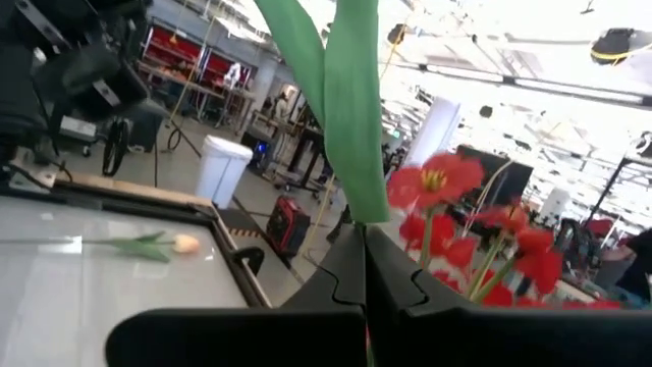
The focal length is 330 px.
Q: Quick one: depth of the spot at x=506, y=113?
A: Relative to the camera, the spot at x=506, y=113 sits at a depth of 433 cm.
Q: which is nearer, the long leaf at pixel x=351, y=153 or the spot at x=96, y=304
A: Between the long leaf at pixel x=351, y=153 and the spot at x=96, y=304, the one that comes first in depth is the long leaf at pixel x=351, y=153.
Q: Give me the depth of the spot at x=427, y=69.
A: Seen from the camera, the spot at x=427, y=69 lies at a depth of 474 cm.
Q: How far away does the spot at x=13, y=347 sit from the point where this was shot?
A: The estimated depth of the spot at x=13, y=347 from the camera is 31 cm.
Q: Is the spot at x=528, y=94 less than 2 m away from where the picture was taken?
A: No
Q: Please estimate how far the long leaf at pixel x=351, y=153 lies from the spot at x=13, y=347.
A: The vector from the long leaf at pixel x=351, y=153 to the spot at x=13, y=347 has a length of 40 cm.
